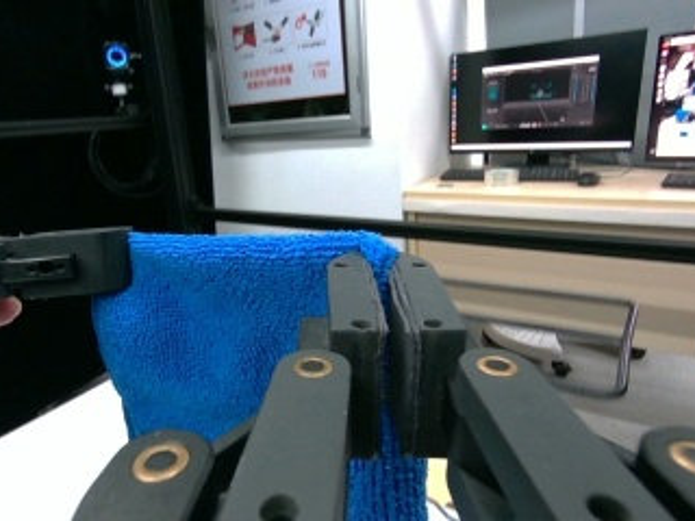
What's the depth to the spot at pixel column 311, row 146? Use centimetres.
Around 164.3cm.
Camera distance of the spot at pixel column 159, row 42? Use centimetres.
Somewhere near 147.0cm.
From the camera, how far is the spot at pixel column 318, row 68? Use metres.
The depth is 1.535m.
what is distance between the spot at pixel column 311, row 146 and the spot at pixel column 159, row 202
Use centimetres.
It's about 59.2cm.
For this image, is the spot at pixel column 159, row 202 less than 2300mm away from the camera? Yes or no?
yes
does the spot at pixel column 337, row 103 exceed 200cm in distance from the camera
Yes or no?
no
